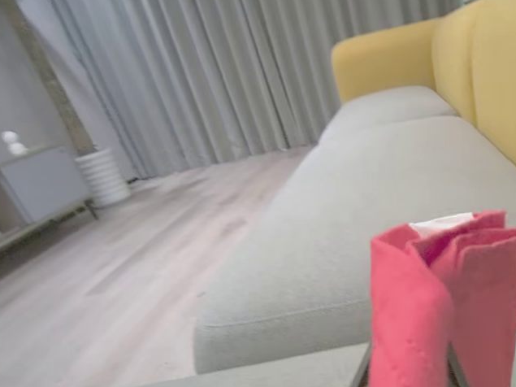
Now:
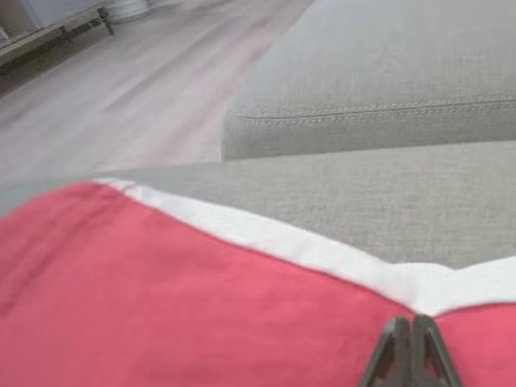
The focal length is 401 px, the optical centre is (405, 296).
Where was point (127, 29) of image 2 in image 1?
[111, 213]
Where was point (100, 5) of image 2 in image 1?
[85, 197]
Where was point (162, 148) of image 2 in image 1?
[142, 324]
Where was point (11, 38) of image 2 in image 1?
[3, 234]
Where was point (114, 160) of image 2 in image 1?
[97, 341]
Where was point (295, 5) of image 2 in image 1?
[260, 180]
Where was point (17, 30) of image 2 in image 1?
[9, 226]
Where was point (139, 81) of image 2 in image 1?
[121, 262]
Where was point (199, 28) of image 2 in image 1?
[176, 208]
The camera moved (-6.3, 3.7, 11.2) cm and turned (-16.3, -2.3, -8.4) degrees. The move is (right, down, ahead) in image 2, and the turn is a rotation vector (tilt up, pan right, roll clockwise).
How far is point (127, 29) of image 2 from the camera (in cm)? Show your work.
Same point in image 1: (111, 213)
Lens distortion: too large to triangulate
Depth ≈ 228.3 cm
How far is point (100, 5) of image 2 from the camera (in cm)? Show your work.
Same point in image 1: (85, 197)
Lens distortion: too large to triangulate
Depth ≈ 212.8 cm
